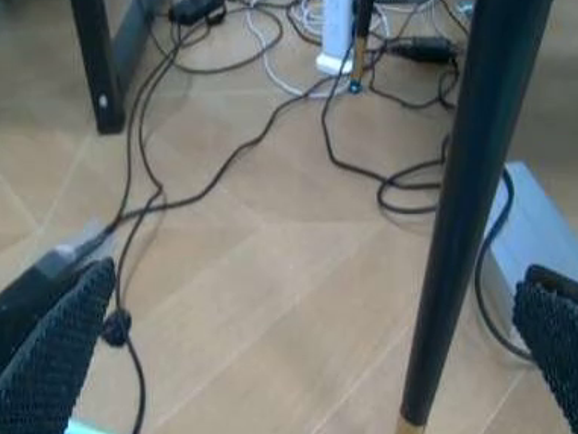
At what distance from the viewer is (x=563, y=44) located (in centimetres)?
125.0

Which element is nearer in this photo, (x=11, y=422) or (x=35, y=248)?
(x=11, y=422)

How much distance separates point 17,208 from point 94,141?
201 mm

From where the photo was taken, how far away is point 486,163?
1.154 feet

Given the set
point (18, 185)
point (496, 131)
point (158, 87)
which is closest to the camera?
point (496, 131)

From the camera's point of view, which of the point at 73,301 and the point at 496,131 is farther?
the point at 496,131

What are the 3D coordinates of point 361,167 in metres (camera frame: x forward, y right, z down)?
(0.927, 0.135, -0.067)

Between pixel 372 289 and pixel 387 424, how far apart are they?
181mm

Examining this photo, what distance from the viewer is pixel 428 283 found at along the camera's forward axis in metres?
0.402

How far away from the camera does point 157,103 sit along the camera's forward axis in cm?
112.8

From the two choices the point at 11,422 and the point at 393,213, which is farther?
the point at 393,213

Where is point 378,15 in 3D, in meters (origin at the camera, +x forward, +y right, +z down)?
(1.422, 0.251, -0.420)

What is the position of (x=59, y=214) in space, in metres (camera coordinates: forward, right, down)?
(0.867, -0.411, -0.003)

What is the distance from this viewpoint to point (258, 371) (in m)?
0.634

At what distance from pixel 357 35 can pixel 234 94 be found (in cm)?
29.0

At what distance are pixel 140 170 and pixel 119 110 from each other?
14.5 centimetres

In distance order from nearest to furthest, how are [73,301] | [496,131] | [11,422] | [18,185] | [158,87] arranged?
1. [11,422]
2. [73,301]
3. [496,131]
4. [18,185]
5. [158,87]

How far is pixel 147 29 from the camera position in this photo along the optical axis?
4.306 feet

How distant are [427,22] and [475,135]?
1.107 m

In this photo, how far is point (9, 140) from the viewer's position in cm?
104.6

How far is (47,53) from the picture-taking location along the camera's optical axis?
4.412 feet

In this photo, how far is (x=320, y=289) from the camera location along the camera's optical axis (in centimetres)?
72.8

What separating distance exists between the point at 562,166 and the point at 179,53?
907 millimetres
